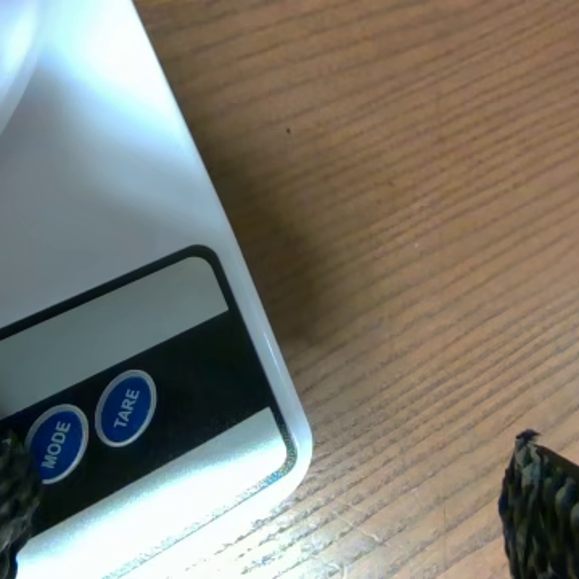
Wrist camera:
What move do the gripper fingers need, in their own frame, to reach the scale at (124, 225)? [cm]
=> Using the gripper's own axes, the move from the fingertips to the scale at (124, 225) is 2.7 centimetres to the left, 3.9 centimetres up and 2.4 centimetres forward.
